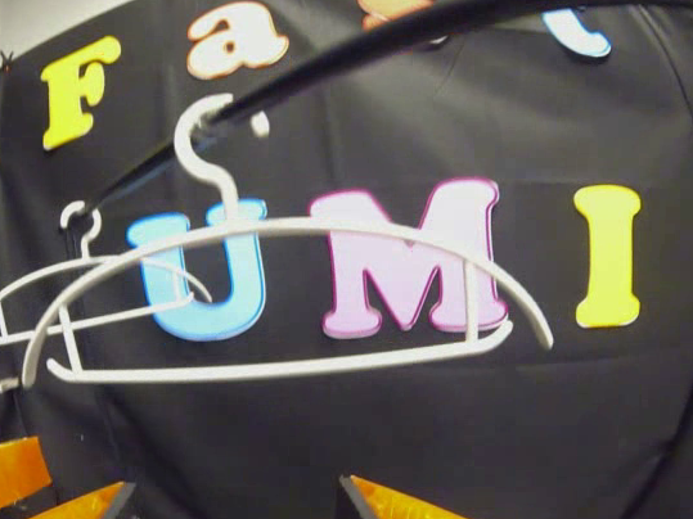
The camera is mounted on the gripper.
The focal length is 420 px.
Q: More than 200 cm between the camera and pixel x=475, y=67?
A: no
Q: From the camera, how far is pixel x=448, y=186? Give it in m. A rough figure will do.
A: 0.70 m
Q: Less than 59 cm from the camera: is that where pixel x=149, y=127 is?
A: no
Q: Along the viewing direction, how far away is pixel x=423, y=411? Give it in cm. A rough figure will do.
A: 69 cm
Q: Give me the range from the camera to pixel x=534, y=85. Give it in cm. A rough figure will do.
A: 69 cm
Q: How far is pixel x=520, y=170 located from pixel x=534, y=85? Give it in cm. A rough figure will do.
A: 21 cm
